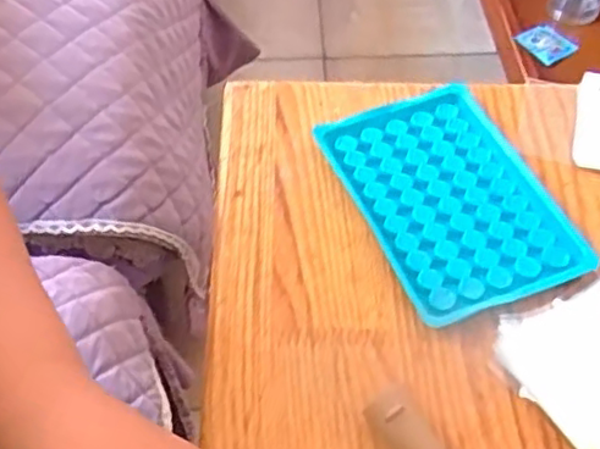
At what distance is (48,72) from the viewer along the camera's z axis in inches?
23.51

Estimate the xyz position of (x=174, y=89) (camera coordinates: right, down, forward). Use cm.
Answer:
(-12.0, -12.8, 69.7)

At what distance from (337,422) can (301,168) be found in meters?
0.143

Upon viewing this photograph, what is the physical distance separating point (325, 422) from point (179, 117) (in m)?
0.417

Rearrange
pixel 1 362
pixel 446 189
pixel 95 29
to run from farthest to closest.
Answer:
pixel 95 29 → pixel 446 189 → pixel 1 362

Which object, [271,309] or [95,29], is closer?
[271,309]

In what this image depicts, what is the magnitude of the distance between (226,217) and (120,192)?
0.233m

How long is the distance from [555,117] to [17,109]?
402 millimetres

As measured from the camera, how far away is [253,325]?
0.351 m

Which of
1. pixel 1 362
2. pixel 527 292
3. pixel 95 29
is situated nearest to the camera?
pixel 1 362

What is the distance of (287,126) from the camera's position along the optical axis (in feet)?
1.402

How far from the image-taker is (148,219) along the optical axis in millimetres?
605

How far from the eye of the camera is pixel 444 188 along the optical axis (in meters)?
0.397

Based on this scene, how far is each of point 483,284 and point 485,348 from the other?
3.3 cm

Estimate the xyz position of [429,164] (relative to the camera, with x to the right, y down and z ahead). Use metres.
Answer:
(0.069, -0.033, 0.405)

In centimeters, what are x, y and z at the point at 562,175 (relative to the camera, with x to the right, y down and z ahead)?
(13.9, -2.6, 40.8)

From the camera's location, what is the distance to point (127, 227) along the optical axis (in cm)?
59.4

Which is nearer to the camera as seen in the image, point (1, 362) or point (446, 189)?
point (1, 362)

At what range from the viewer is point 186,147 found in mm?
677

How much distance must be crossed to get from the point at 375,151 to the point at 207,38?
0.582 meters

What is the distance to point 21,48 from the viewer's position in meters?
0.598

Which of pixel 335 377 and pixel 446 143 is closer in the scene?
pixel 335 377

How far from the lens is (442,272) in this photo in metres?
0.369
